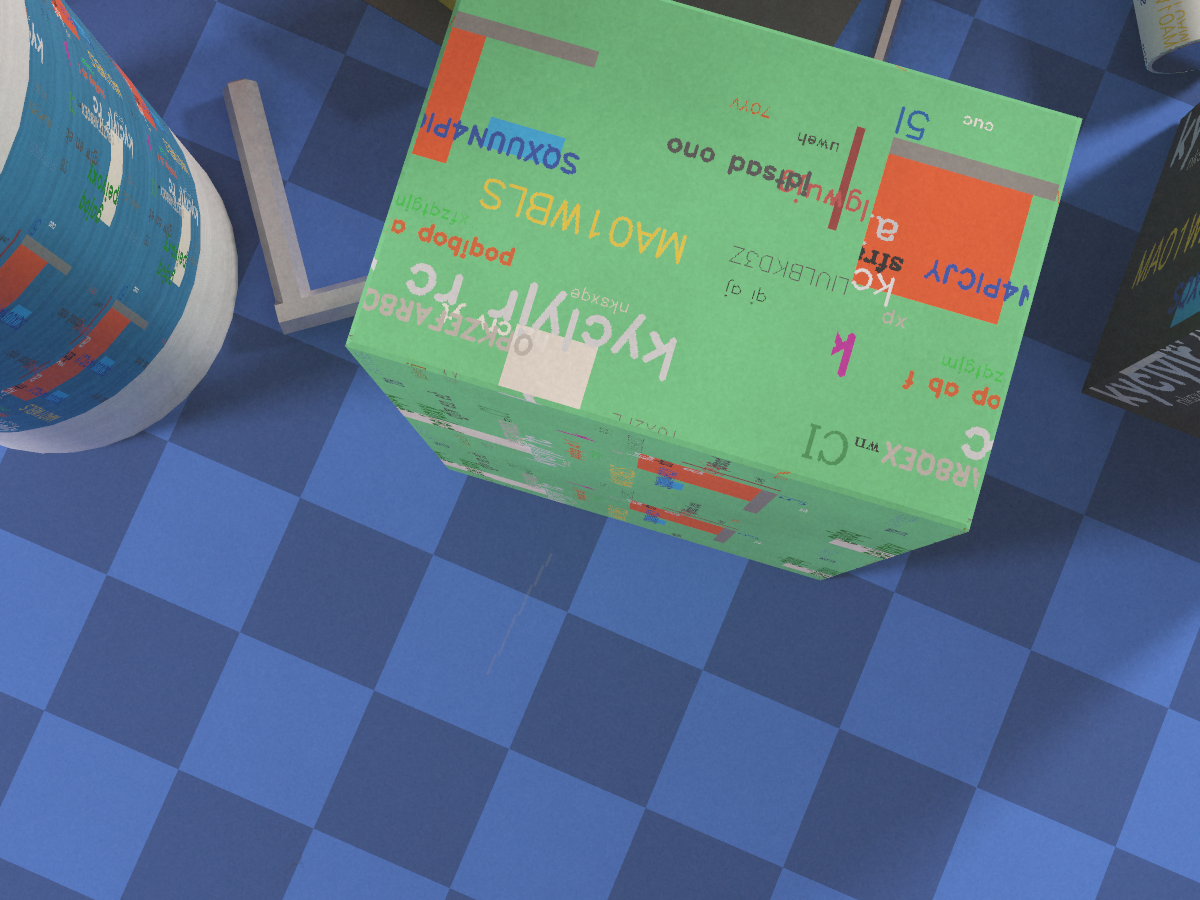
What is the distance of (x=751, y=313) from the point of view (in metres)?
0.249

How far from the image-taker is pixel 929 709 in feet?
1.346

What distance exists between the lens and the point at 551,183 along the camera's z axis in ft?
0.823

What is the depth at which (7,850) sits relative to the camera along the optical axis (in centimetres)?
40.7

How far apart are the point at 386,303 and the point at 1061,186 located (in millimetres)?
100

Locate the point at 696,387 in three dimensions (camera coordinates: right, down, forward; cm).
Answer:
(1.4, -0.9, 24.7)

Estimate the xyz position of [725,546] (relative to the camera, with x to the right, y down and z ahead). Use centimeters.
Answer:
(2.9, 2.2, 39.8)

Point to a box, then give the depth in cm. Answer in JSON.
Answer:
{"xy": [711, 276], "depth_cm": 24.9}

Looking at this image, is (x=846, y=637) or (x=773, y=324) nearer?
(x=773, y=324)

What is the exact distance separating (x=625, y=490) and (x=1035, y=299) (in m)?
0.140

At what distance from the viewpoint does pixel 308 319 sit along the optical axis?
41.5 centimetres

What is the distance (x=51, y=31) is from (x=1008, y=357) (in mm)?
163

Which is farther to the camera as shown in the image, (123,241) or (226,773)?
(226,773)

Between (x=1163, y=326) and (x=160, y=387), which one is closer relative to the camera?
(x=1163, y=326)

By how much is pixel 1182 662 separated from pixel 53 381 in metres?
0.267

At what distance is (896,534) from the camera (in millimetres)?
275

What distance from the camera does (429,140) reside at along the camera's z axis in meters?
0.252

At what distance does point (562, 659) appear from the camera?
1.351 feet
